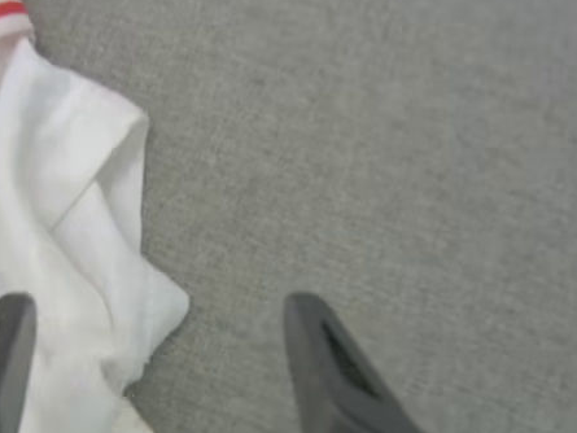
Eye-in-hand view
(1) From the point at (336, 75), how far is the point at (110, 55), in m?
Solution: 0.066 m.
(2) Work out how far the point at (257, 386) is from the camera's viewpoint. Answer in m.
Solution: 0.162 m.
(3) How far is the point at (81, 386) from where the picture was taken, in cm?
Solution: 13.6 cm.
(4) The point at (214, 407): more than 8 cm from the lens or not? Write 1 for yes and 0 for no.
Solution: 1
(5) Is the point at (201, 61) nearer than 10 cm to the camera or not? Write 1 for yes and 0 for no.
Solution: 0
